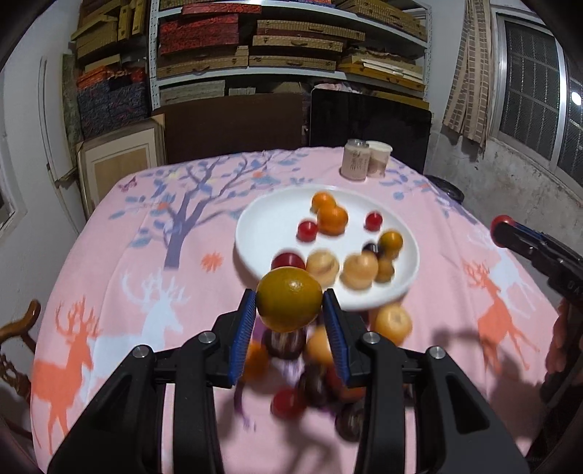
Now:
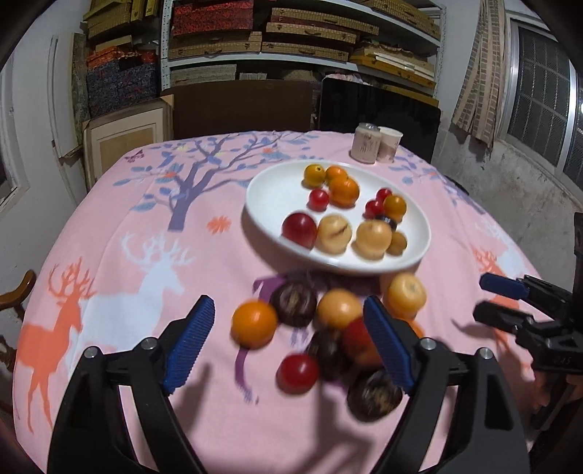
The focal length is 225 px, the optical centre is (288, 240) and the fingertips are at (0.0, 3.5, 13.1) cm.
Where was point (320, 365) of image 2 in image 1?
[308, 395]
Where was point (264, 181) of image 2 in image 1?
[253, 214]
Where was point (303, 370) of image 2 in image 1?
[293, 401]
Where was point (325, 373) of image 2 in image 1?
[313, 401]
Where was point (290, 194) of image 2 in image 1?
[279, 226]
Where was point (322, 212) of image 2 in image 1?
[311, 244]
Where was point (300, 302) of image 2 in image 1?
[289, 339]
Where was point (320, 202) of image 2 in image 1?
[309, 233]
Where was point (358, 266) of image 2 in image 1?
[345, 301]
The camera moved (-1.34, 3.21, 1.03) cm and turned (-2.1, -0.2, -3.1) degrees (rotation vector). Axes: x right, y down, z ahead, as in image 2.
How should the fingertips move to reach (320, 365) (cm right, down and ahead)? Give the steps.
Same point in image 1: (308, 395)
Lens distortion: too large to triangulate
Estimated depth ≈ 14.4 cm
Right of the camera ≈ 2.3 cm
Down from the camera ≈ 9.1 cm
From the fingertips = (right, down, depth) − fingertips = (2.3, 9.1, 14.4) − (0.0, 3.5, 13.1) = (2.3, 5.6, 1.3) cm
Between the fingers? no
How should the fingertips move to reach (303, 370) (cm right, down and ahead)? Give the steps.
Same point in image 1: (293, 401)
Lens distortion: too large to triangulate
Estimated depth ≈ 13.8 cm
Right of the camera ≈ 1.0 cm
Down from the camera ≈ 9.1 cm
From the fingertips = (right, down, depth) − fingertips = (1.0, 9.1, 13.8) − (0.0, 3.5, 13.1) = (1.0, 5.6, 0.7) cm
Between the fingers? no
